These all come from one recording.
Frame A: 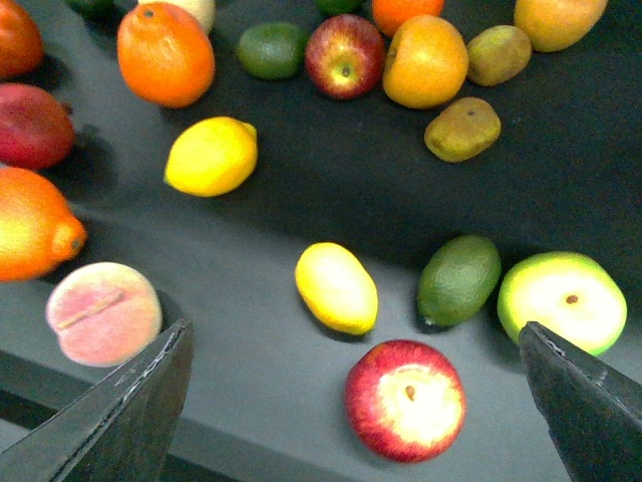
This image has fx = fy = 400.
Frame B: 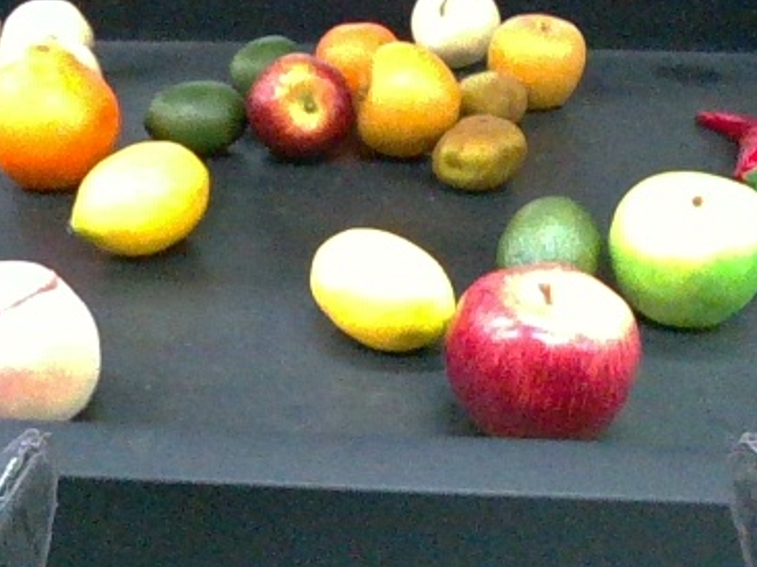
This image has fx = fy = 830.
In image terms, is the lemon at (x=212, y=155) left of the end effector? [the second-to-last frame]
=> yes
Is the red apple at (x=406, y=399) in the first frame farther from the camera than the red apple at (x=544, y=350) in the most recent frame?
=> no
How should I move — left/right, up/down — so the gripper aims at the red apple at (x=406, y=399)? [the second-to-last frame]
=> right by 50 mm, then down by 155 mm
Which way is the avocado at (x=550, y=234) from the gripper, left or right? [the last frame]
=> right
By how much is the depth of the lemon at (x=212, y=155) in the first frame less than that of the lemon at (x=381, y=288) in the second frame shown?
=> 69 mm
